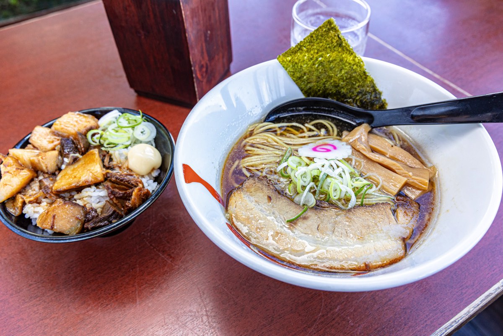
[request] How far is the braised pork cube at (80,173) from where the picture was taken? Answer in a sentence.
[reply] In this image, the depth of the braised pork cube at (80,173) is roughly 30.0cm.
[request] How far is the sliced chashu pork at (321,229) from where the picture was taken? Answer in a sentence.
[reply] In this image, the depth of the sliced chashu pork at (321,229) is roughly 26.5cm.
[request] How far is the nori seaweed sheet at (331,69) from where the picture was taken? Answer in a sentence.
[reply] In this image, the depth of the nori seaweed sheet at (331,69) is roughly 32.9cm.
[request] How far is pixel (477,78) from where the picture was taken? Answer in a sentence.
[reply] In this image, the depth of pixel (477,78) is roughly 41.7cm.
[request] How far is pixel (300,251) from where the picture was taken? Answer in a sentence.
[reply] In this image, the depth of pixel (300,251) is roughly 25.9cm.
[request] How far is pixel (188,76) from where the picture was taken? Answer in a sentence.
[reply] In this image, the depth of pixel (188,76) is roughly 36.3cm.
